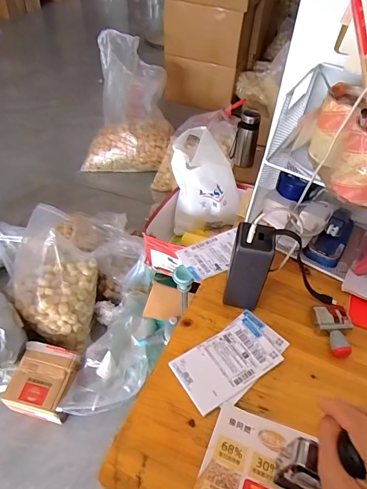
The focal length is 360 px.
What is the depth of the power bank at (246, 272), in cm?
49.1
